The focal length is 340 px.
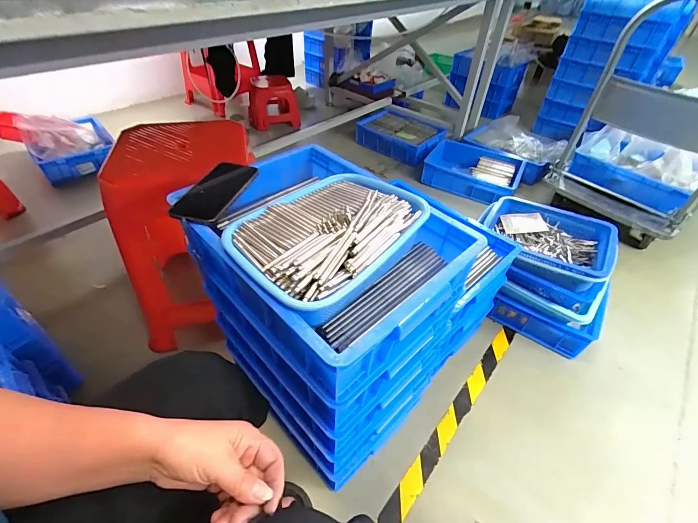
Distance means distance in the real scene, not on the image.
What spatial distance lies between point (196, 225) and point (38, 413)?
26.2 centimetres

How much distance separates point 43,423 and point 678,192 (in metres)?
1.63

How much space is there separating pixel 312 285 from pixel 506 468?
2.305 feet

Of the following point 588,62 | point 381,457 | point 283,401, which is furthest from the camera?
point 588,62

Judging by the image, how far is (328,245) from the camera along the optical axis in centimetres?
43.6

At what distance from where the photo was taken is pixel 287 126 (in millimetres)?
1849

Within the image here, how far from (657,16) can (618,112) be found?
770 mm

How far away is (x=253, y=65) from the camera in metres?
1.77

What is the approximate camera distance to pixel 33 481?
0.932 ft

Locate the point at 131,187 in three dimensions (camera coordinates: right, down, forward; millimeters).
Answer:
(-397, -135, 616)

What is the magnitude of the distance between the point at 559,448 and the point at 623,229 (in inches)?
38.32

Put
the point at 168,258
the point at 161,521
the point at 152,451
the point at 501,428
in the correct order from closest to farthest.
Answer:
the point at 152,451 < the point at 161,521 < the point at 501,428 < the point at 168,258

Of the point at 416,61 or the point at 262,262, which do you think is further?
the point at 416,61

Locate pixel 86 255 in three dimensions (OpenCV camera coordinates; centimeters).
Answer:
(-102.8, -2.3, 132.3)

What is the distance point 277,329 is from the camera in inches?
17.90

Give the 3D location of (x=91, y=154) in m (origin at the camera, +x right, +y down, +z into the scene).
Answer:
(-1.030, -0.429, 1.352)

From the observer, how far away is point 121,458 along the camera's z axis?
0.29 metres

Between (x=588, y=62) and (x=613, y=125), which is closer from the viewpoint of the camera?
(x=613, y=125)

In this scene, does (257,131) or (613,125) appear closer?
(613,125)

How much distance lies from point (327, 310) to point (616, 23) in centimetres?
209.2

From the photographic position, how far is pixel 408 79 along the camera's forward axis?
2.38 m

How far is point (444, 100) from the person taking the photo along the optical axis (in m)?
2.17

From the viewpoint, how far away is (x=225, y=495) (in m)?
0.34
